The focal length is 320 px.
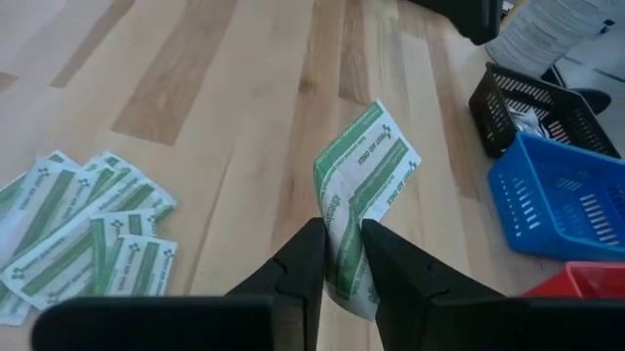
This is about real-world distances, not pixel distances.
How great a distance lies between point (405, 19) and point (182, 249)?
1.530ft

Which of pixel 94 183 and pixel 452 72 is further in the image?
pixel 452 72

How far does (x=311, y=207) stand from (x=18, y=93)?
0.754ft

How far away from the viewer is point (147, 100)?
0.851ft

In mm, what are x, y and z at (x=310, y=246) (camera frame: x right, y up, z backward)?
(-1, -18, -83)

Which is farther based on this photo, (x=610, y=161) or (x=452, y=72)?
(x=452, y=72)

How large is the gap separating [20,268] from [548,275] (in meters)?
0.407

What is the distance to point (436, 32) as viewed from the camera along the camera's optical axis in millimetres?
501

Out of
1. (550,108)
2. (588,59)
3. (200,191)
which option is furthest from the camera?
(588,59)

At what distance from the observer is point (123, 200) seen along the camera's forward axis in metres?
0.202

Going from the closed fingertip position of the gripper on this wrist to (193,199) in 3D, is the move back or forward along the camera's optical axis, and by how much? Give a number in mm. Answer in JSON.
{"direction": "forward", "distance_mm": 119}

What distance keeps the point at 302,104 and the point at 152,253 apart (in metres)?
0.191

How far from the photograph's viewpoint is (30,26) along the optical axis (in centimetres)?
26.1

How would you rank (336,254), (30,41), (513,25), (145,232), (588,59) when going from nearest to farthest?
1. (336,254)
2. (145,232)
3. (30,41)
4. (513,25)
5. (588,59)

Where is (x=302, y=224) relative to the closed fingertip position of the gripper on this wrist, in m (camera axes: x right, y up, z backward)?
(-0.019, -0.019, -0.136)

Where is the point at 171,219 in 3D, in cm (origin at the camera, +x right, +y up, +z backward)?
(-9.6, -3.0, -21.5)

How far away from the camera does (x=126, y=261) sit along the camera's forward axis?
188 millimetres

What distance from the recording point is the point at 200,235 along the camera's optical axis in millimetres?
216

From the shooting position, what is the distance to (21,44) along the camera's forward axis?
25.0 cm

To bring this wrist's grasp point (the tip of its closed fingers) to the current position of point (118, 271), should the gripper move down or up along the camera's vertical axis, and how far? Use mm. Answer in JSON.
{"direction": "down", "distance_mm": 37}

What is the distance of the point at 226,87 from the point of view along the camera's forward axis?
0.969ft

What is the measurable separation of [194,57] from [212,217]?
0.169 m

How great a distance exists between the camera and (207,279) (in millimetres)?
203

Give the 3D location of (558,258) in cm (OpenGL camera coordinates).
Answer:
(23.1, -7.8, -29.6)

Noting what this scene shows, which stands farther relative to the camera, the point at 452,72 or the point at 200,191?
the point at 452,72

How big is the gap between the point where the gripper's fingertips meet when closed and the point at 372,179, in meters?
0.020

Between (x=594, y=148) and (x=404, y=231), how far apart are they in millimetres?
294
